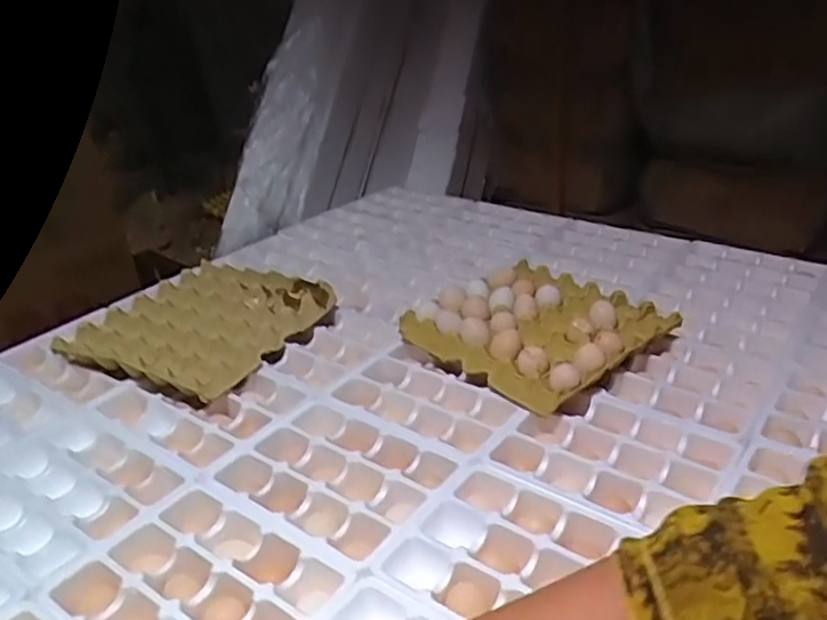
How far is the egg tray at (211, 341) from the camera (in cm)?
104.8
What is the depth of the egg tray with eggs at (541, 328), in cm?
97.0
